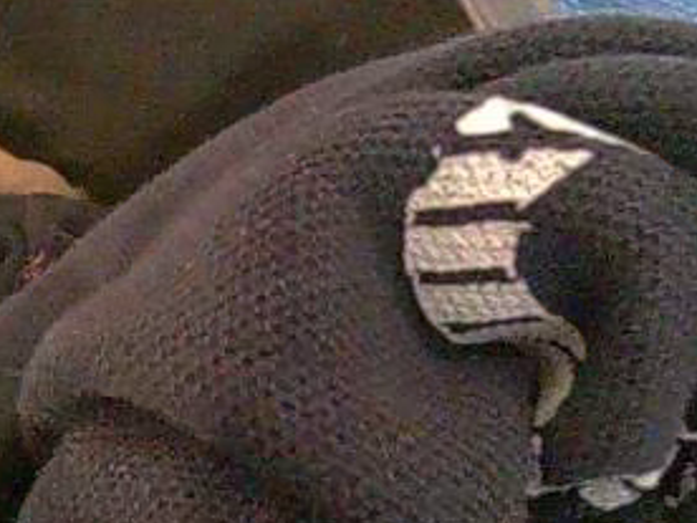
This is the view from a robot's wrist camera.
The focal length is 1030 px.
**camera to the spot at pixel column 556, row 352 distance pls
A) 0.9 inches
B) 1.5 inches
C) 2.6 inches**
C) 2.6 inches

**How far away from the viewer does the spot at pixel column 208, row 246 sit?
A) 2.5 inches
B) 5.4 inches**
A) 2.5 inches

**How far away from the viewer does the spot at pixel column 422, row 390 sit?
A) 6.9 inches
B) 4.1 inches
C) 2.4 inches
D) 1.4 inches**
C) 2.4 inches

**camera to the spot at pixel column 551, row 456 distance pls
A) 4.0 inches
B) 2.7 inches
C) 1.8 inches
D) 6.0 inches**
B) 2.7 inches

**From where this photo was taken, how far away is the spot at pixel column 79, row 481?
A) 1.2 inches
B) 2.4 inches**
B) 2.4 inches

